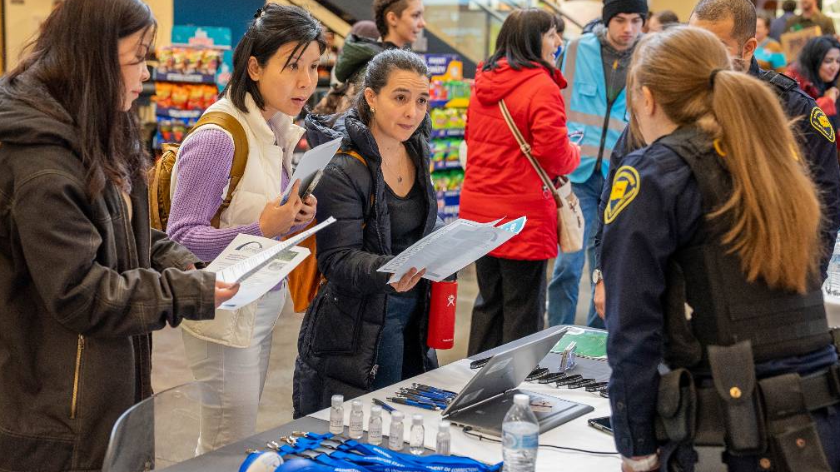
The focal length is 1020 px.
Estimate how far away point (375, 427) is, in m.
2.139
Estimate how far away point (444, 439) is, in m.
2.086
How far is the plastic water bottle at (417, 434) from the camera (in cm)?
211.5
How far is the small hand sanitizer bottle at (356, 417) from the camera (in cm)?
217.0
